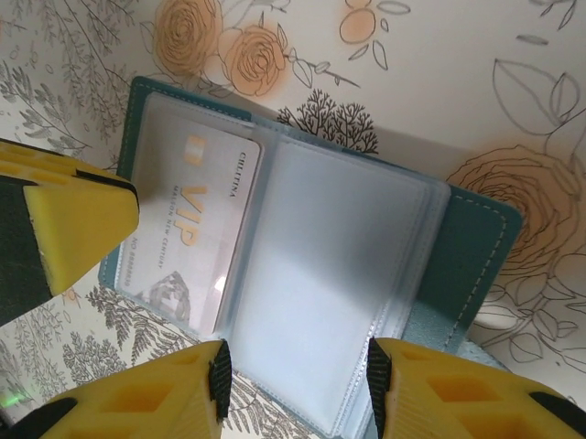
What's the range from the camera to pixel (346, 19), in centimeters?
12.2 cm.

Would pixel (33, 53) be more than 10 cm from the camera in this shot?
Yep.

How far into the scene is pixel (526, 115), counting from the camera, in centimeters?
10.1 cm.

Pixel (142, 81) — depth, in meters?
0.154 m.

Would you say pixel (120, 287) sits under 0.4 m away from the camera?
Yep.

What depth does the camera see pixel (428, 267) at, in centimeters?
11.0 cm.

